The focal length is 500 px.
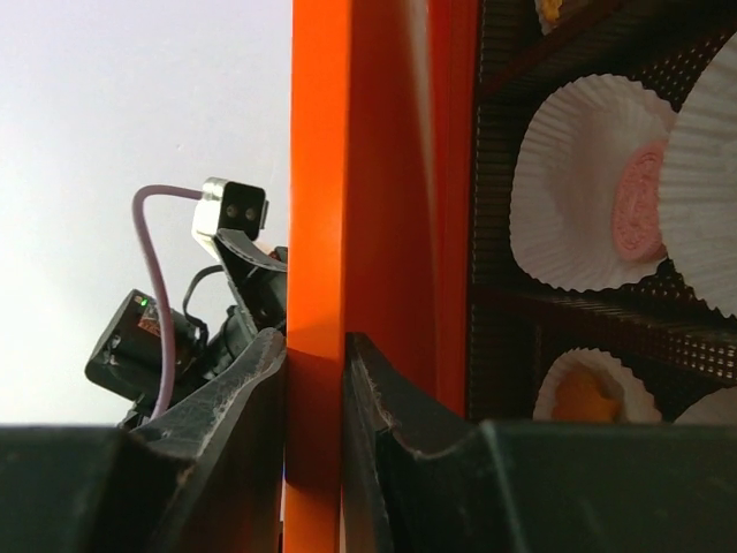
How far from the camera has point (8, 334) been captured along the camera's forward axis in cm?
70.2

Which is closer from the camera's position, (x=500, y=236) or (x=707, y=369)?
(x=707, y=369)

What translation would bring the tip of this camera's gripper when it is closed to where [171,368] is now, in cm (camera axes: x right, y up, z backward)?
(-12.0, -4.5, -18.6)

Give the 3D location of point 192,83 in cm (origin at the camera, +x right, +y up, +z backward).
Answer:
(-25.1, 27.5, -69.1)

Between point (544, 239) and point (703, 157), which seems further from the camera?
point (544, 239)

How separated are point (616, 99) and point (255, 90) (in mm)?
585

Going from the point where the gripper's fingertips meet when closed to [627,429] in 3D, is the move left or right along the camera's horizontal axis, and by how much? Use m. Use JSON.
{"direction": "right", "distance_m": 0.034}

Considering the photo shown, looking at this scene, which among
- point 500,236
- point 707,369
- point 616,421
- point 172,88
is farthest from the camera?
point 172,88

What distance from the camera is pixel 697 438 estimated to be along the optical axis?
0.036 m

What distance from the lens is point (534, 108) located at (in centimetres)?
28.2

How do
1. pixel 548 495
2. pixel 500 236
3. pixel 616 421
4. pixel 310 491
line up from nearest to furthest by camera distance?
pixel 548 495
pixel 310 491
pixel 616 421
pixel 500 236

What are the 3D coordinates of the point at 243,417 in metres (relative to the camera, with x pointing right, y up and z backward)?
(-0.021, -0.023, -0.081)

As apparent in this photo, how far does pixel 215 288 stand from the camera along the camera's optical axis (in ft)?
2.443

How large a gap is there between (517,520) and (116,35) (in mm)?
808

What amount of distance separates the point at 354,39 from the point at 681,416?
178 mm

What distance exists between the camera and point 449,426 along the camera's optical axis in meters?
0.078

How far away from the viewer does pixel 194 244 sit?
0.728 metres

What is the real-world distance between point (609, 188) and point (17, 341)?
806mm

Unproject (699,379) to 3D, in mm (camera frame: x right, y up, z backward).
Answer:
(117, -37, -188)

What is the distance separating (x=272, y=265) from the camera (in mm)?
293

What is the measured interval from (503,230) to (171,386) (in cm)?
24.5

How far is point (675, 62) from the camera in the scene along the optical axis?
19.9 centimetres

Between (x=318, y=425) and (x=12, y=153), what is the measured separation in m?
0.765

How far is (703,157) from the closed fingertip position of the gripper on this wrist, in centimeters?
14.9

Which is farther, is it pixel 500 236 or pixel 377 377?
pixel 500 236

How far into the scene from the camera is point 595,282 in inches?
9.03

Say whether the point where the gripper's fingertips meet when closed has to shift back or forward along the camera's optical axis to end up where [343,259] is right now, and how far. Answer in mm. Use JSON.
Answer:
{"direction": "back", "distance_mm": 31}
